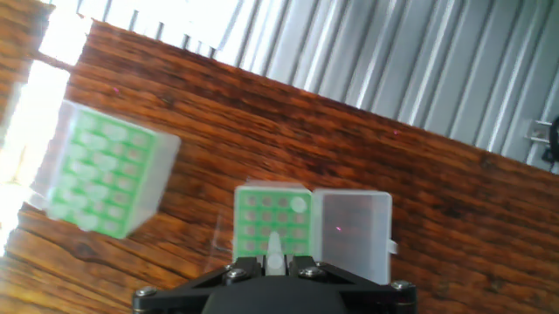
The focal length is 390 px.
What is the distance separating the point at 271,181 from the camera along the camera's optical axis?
1.883 feet

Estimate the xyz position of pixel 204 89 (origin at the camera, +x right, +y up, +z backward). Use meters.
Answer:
(-0.112, 0.093, -0.570)

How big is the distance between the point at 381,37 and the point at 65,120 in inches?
17.82

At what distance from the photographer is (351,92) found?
57.6 cm

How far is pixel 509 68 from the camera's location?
0.579 metres

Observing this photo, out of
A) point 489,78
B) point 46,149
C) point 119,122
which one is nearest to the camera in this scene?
point 119,122

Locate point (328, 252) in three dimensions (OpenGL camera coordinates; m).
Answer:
(0.067, -0.142, -0.565)

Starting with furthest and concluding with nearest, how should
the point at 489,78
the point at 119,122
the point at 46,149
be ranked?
1. the point at 489,78
2. the point at 46,149
3. the point at 119,122

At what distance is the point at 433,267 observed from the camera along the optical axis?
0.581 meters

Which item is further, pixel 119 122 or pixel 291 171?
pixel 291 171

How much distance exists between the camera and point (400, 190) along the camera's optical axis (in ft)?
1.896

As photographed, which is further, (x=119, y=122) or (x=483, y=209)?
(x=483, y=209)

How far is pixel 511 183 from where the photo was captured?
0.580m

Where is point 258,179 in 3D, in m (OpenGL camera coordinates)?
(-0.034, -0.038, -0.575)

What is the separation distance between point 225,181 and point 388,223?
236 millimetres

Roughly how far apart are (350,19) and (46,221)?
0.528 m

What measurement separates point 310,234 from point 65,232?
0.370 meters

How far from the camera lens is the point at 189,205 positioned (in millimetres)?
575

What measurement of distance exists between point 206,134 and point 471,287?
448 millimetres

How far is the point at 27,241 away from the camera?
574mm

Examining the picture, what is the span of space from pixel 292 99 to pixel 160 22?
0.218 meters

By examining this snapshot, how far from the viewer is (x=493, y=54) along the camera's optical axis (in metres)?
0.578
